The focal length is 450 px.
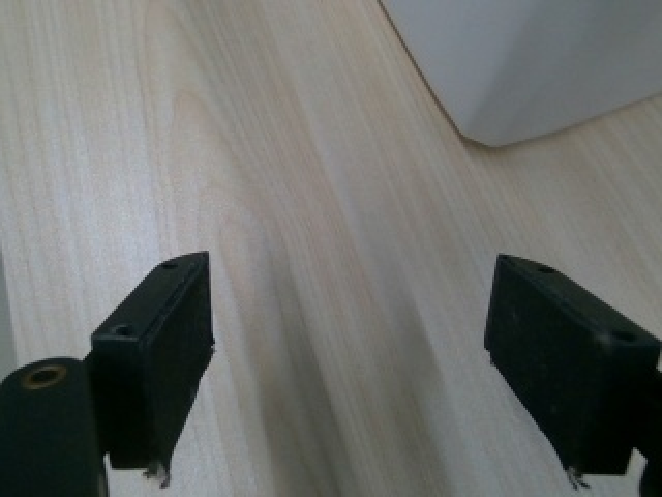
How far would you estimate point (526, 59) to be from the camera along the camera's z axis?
10.6 cm

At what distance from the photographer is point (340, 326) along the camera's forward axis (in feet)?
0.431

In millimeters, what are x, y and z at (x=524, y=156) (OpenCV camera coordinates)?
(63, -30, 149)

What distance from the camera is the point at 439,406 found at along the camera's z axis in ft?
0.413

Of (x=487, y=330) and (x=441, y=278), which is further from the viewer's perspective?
(x=441, y=278)

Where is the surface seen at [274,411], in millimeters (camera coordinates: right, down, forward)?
(-16, 45, 124)

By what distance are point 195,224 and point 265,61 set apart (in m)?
0.065

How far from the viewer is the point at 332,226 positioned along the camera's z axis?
0.140 meters

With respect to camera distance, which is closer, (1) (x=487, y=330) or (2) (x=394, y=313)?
(1) (x=487, y=330)

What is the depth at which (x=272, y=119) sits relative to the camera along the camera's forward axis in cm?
15.0

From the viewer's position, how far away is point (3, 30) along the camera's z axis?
0.516ft

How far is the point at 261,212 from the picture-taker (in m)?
0.140

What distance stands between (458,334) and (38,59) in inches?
6.72

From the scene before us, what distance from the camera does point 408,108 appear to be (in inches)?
6.03

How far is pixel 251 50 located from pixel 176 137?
42mm

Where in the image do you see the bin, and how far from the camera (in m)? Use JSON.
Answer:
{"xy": [561, 63], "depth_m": 0.107}

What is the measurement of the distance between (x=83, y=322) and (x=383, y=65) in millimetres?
129
